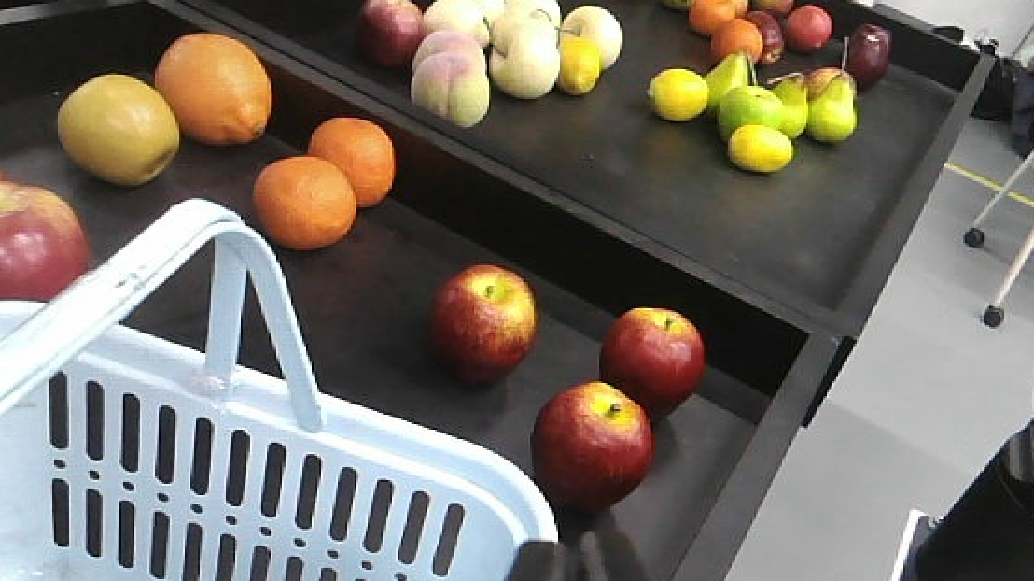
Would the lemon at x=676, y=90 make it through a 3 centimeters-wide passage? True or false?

false

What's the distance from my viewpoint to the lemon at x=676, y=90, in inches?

about 45.8 inches

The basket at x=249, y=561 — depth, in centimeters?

about 45.1 centimeters

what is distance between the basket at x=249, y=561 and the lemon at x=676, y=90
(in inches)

about 34.8 inches

